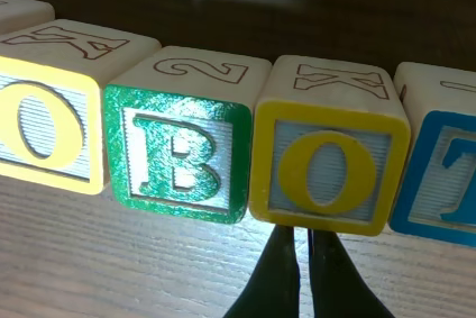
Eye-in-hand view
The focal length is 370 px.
1. Looking at the picture, what's the actual width of the yellow block at (320, 217)?
0.029 m.
2. distance from camera to the yellow block at (320, 217)?
0.077 m.
